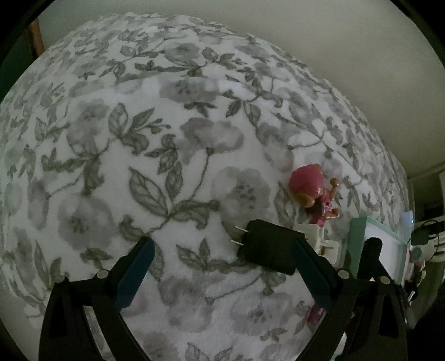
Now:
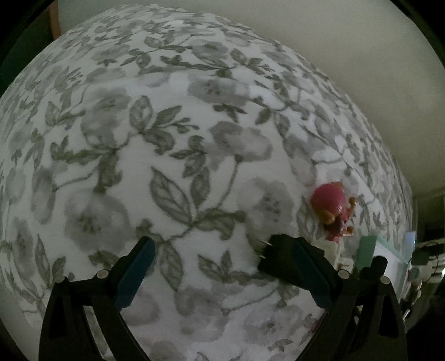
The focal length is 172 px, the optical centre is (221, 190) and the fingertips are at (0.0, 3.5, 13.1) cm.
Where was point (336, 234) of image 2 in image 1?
[319, 217]
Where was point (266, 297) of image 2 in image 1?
[250, 285]
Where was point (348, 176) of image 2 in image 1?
[328, 158]
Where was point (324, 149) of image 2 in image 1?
[300, 133]
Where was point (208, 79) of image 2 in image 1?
[178, 80]
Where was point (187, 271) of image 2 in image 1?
[168, 261]
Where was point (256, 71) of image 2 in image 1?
[227, 66]
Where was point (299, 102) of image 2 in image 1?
[272, 90]
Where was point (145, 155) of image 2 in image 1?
[123, 157]
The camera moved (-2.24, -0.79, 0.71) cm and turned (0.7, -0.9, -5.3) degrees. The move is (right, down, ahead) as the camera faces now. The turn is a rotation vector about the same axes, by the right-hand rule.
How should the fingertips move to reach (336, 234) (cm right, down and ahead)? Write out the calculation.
In image 1: (319, 217)
Lens distortion: too large to triangulate
Depth by eye ≈ 15.9 cm
Right of the camera ≈ 13.1 cm
Down from the camera ≈ 4.9 cm
From the fingertips = (right, down, depth) - fingertips = (13.1, 4.9, 15.9) - (0.0, 3.5, 13.1) = (13.1, 1.4, 2.8) cm
Is that point where the fingertips would close? no
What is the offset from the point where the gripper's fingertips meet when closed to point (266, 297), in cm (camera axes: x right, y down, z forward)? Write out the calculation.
In image 1: (250, 285)
Lens distortion: too large to triangulate
Depth by eye ≈ 14.1 cm
Right of the camera ≈ 4.4 cm
Down from the camera ≈ 10.5 cm
From the fingertips = (right, down, depth) - fingertips = (4.4, 10.5, 14.1) - (0.0, 3.5, 13.1) = (4.4, 7.0, 1.0) cm
Is that point where the fingertips would close? no
